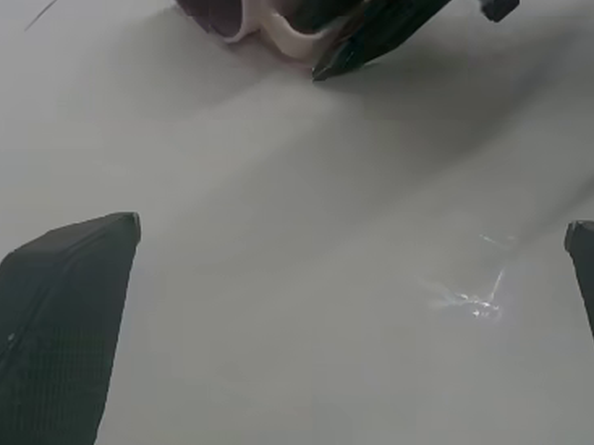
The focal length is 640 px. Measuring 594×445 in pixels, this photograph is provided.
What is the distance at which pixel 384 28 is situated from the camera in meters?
0.28

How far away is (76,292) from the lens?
77 mm

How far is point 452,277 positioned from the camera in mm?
235

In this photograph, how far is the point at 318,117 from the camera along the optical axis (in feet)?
0.95

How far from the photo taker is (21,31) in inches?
14.47

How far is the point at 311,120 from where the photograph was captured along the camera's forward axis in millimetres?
290

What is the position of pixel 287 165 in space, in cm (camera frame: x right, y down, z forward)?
(-0.4, -2.5, 27.6)

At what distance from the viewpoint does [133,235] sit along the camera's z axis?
102 mm

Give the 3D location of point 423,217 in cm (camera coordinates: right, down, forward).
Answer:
(5.0, -0.2, 25.1)

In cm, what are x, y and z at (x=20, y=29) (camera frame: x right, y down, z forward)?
(-16.1, -11.2, 36.9)

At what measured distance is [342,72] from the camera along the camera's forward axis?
301mm

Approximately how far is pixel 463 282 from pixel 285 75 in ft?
0.45

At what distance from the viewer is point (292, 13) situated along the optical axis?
0.992ft
